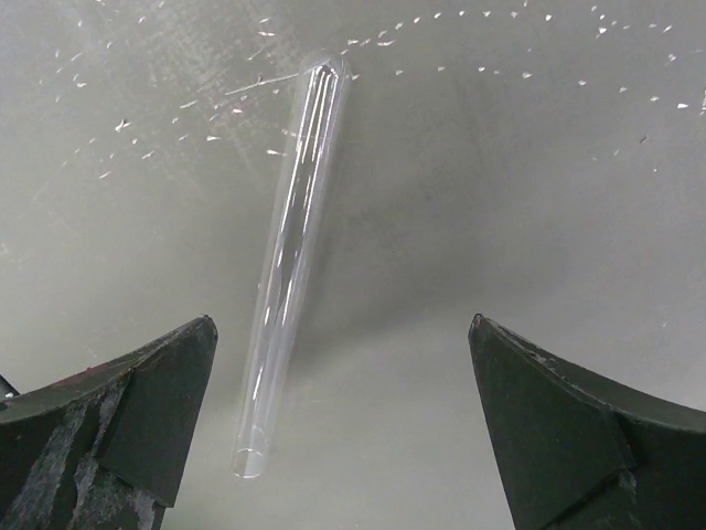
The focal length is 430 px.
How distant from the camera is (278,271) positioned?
178mm

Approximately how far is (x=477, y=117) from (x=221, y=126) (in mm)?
95

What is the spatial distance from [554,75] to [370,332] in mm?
123

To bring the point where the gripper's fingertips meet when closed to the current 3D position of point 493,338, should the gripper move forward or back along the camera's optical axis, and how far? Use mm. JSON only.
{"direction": "back", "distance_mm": 22}

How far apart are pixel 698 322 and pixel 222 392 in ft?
0.718

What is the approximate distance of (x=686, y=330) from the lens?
0.194 m

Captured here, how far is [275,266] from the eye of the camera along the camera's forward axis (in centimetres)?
17.8

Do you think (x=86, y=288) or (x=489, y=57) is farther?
(x=86, y=288)

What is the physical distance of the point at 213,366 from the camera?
0.631 ft

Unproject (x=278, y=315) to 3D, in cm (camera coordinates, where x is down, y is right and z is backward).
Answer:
(2.0, -3.2, -18.5)

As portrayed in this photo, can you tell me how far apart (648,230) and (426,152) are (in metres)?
0.100

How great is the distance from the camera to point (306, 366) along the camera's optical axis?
194 millimetres

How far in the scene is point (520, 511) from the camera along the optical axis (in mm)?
108

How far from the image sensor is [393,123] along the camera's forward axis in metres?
0.160

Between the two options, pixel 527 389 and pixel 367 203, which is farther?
pixel 367 203

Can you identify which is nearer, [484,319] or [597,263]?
[484,319]

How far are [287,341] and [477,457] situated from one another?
114 millimetres

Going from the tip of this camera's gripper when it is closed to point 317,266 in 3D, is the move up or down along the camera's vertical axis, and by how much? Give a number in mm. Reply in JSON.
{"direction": "up", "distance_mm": 21}

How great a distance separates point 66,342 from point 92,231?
5.4 centimetres

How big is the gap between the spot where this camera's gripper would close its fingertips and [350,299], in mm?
36

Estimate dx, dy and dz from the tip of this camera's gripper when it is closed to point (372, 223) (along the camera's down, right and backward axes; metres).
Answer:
(-0.038, 0.011, -0.024)

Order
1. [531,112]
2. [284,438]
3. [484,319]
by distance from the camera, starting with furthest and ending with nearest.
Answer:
1. [284,438]
2. [531,112]
3. [484,319]

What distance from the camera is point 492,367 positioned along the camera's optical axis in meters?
0.128

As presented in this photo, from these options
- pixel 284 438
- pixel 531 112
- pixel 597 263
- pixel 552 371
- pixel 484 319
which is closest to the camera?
pixel 552 371

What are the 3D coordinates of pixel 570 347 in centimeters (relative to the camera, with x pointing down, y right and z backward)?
(3.6, 9.9, -19.5)

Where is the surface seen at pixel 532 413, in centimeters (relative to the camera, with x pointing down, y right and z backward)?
(3.4, 4.2, -10.0)

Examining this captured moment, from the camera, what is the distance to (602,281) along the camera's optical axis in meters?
0.185
